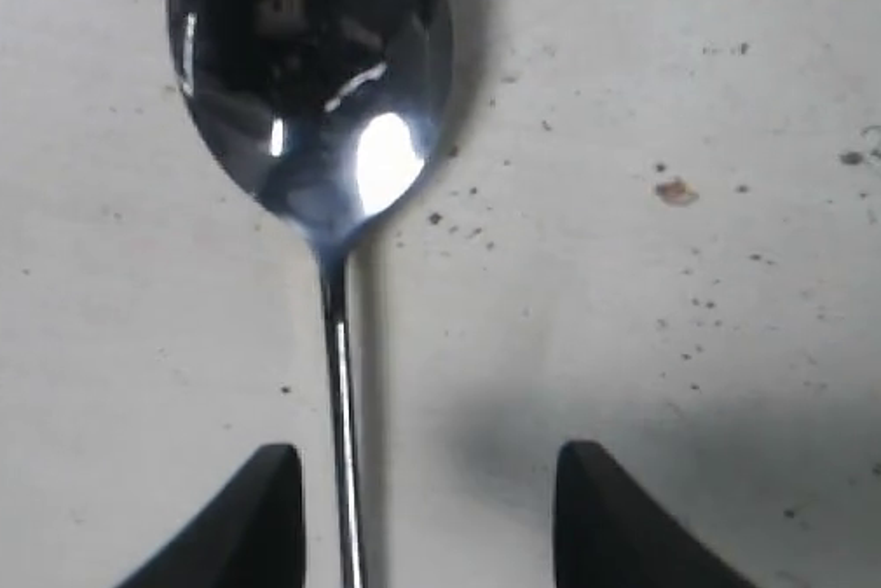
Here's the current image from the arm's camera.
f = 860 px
For a student exercise: find the displacement, in the gripper frame, from the fingertips to the spoon near (309, 21). Measure in cm.

It's 2 cm left, 6 cm up and 2 cm forward.

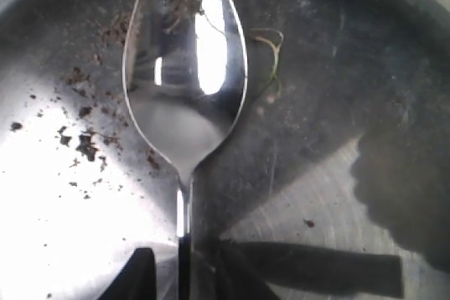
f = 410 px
For a student exercise: find the displacement, in the gripper frame, from the fingertips to the steel spoon near (184, 62). Measure in cm.

It's 0 cm left, 6 cm up and 3 cm forward.

